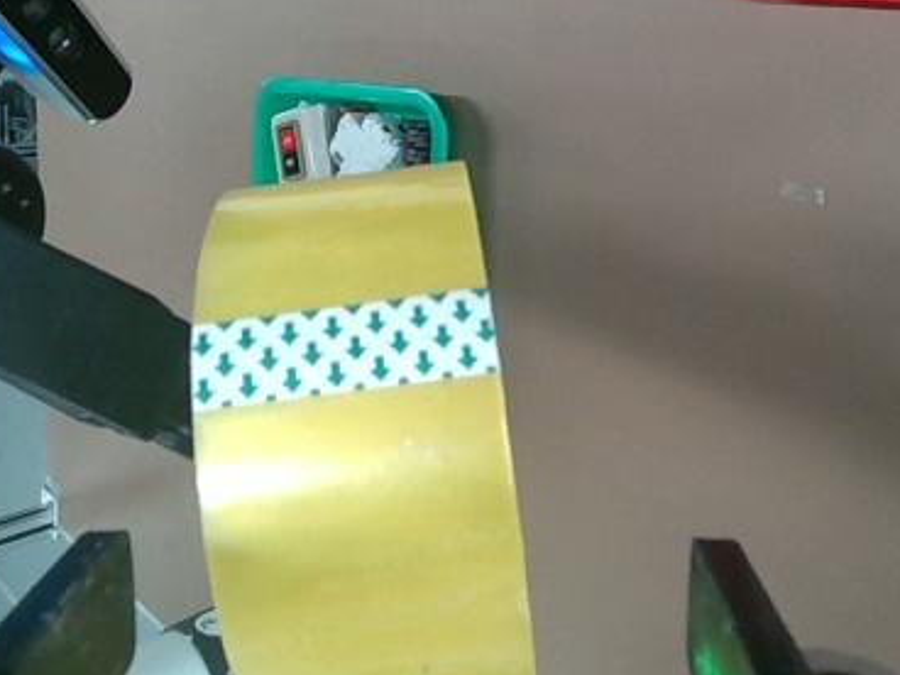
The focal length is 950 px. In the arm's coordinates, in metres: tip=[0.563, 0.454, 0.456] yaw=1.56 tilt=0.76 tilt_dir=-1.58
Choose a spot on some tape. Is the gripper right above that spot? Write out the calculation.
Tape: pixel (360, 456)
Where the gripper would land: (420, 558)
Offset right in the picture ≈ 0.003 m
Offset up in the picture ≈ 0.023 m
Picture right, in the arm's axes = (cos(yaw), sin(yaw)) = (cos(1.56), sin(1.56)) = (0.011, 1.000)
Picture up, in the arm's axes = (-sin(yaw), cos(yaw)) = (-1.000, 0.011)
Move = offset right × picture right + offset up × picture up = 0.003 × (0.011, 1.000) + 0.023 × (-1.000, 0.011) = (-0.023, 0.003) m
New position = tip + move = (0.563, 0.454) + (-0.023, 0.003) = (0.540, 0.457) m
Length of the move = √((-0.023)² + 0.003²) = 0.023 m
Lined up (within 0.02 m)? 0.023 ≥ 0.02, so no
